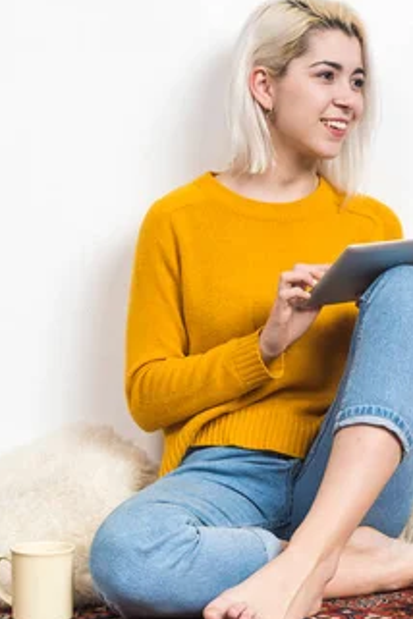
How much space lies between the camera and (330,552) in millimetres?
1709

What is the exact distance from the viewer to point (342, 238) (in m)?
2.13

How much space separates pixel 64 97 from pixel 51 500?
2.26ft

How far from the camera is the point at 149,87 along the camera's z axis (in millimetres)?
2340

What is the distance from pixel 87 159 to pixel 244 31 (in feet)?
1.21

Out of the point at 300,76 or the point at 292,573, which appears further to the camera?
the point at 300,76

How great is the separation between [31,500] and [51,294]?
0.42 m

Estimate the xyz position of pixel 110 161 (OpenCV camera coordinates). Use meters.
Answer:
(-0.16, -0.25, 2.35)

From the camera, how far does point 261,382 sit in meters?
1.95

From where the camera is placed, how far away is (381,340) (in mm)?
1774

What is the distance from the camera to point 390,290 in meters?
1.81

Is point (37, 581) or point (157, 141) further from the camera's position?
point (157, 141)

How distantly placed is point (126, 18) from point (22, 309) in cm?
52

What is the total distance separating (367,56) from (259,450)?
0.64 metres

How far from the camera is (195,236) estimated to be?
210 centimetres

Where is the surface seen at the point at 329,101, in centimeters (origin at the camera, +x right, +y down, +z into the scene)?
(18, -31, 207)

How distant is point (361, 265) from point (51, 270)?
75 cm

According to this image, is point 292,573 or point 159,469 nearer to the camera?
point 292,573

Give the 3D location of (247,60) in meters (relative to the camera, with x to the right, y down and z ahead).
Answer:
(0.06, -0.38, 2.13)

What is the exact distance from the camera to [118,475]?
2153 millimetres

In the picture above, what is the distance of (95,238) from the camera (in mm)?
2360
